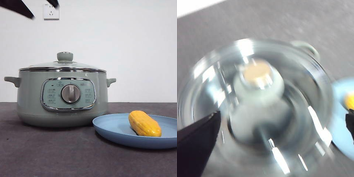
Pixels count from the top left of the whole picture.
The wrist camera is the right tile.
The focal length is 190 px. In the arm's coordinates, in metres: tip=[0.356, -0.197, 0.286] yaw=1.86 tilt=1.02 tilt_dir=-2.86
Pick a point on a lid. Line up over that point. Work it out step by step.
Lid: pixel (254, 103)
Spot straight below the gripper: (284, 167)
Offset right in the image: about -0.043 m
Offset up in the image: about 0.081 m
Image right, in the arm's axes = (cos(yaw), sin(yaw)) = (cos(1.86), sin(1.86)) = (-0.285, 0.958)
Image up, in the arm's axes = (-sin(yaw), cos(yaw)) = (-0.958, -0.285)
Move = offset right * image right + offset up * image up = -0.043 * (-0.285, 0.958) + 0.081 * (-0.958, -0.285) = (-0.065, -0.064) m
Goal = tip + move = (0.356, -0.197) + (-0.065, -0.064) = (0.291, -0.261) m
Distance to move = sqrt((-0.065)^2 + (-0.064)^2) = 0.091 m
Already lined up (within 0.02 m)? 0.091 >= 0.02, so no
